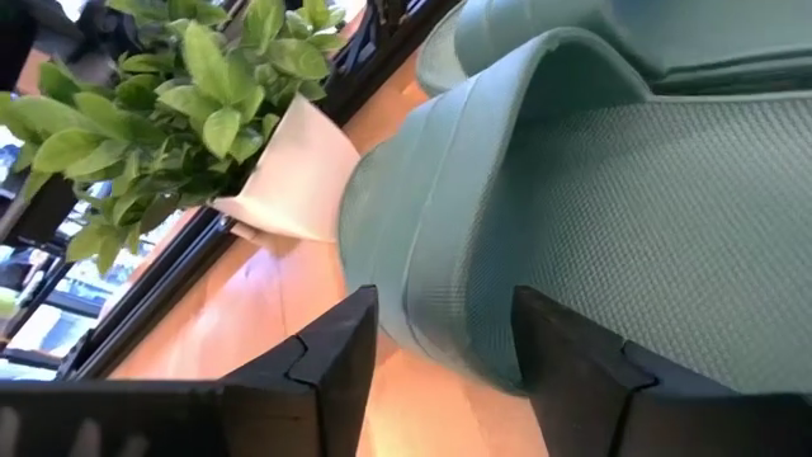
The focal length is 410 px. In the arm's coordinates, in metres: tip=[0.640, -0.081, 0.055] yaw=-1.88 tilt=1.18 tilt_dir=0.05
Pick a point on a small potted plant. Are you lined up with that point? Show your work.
Small potted plant: at (179, 135)
Spot straight below the gripper: (534, 360)
Error right in the picture ≈ -0.094 m
Error up in the picture ≈ 0.093 m
Picture right, in the arm's axes = (cos(yaw), sin(yaw)) = (cos(-1.88), sin(-1.88)) = (-0.304, -0.953)
Picture up, in the arm's axes = (-sin(yaw), cos(yaw)) = (0.953, -0.304)
Move = error right * picture right + error up * picture up = -0.094 * (-0.304, -0.953) + 0.093 * (0.953, -0.304) = (0.117, 0.061) m
Goal = tip + move = (0.640, -0.081) + (0.117, 0.061) = (0.757, -0.020) m
Length of the move = sqrt(0.117^2 + 0.061^2) = 0.132 m
Lined up (within 0.02 m)? 0.132 >= 0.02, so no
